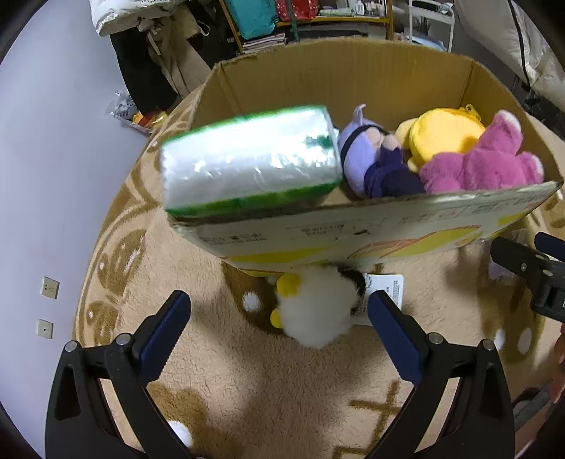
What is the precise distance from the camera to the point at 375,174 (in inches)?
4.53

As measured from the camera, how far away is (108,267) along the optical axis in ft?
0.760

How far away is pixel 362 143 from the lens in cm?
12.7

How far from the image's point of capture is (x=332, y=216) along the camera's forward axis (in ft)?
0.221

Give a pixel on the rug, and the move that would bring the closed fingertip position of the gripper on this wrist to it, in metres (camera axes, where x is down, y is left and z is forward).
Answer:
[211,282], offset (0.011, 0.060, 0.052)

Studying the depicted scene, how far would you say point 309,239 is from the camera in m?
0.088

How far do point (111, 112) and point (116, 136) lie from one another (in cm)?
14.2

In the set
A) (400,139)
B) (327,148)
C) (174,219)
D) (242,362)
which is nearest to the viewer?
(327,148)

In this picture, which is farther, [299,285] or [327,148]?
[299,285]

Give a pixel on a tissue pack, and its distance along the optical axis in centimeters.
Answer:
[247,159], 5.6 centimeters

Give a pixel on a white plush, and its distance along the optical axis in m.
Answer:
(314, 311), 0.118 m

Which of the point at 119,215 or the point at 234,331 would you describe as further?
the point at 119,215

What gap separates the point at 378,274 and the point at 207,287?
14.4cm

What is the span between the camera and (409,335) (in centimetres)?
6.6

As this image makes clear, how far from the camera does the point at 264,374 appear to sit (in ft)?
0.471

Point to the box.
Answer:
(353, 81)

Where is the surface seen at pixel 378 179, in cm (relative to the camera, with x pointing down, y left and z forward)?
(-2.8, -5.5, 11.2)

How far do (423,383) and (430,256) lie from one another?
0.452 ft

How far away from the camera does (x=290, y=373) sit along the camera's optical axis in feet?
0.465

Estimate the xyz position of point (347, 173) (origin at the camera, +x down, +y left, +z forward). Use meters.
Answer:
(-0.040, -0.048, 0.144)

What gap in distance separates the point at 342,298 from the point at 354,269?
0.038m

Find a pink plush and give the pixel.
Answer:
(487, 159)
